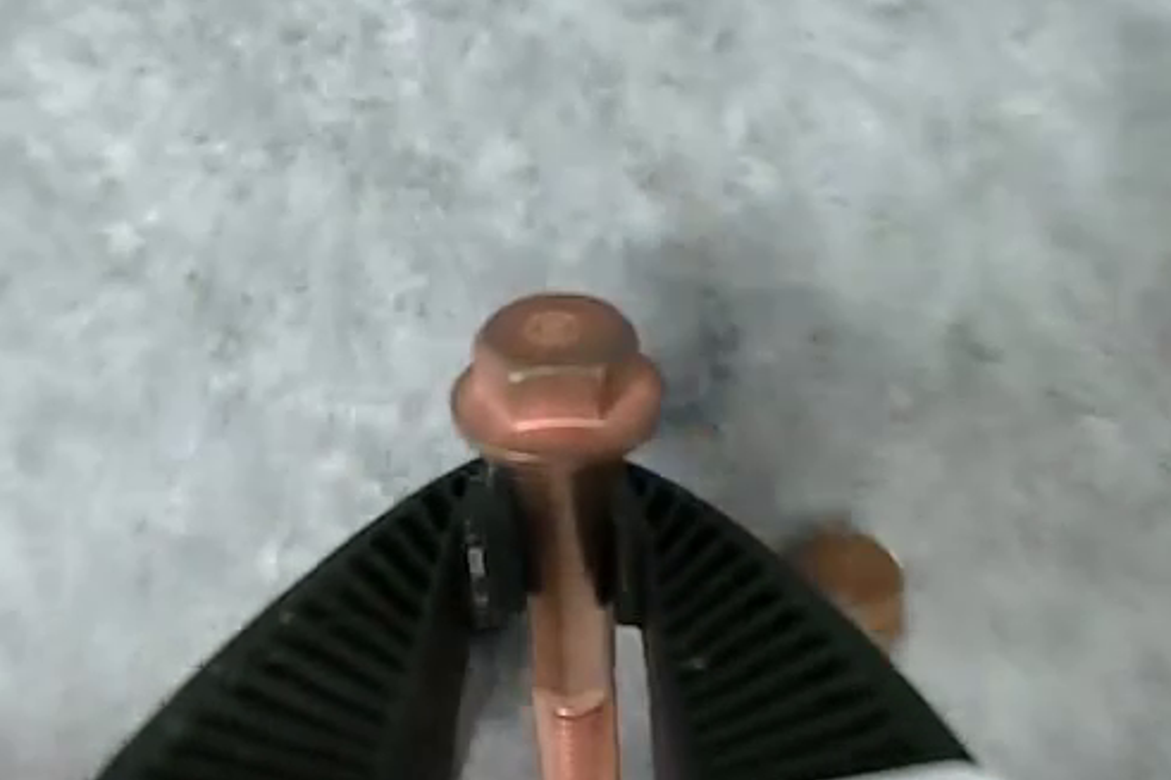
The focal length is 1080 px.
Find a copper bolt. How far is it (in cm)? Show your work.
Pixel: (847, 564)
Edges: (814, 534), (902, 614)
Size in the image = sqrt((902 - 814)^2 + (614 - 534)^2) = 119 px
Physical size ≈ 1.7 cm
Depth = focal length * physical size / size in the image = 1080 * 1.7 / 119 = 15.4 cm
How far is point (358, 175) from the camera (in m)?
0.14
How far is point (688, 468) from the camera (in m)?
0.15
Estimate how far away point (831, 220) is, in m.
0.13
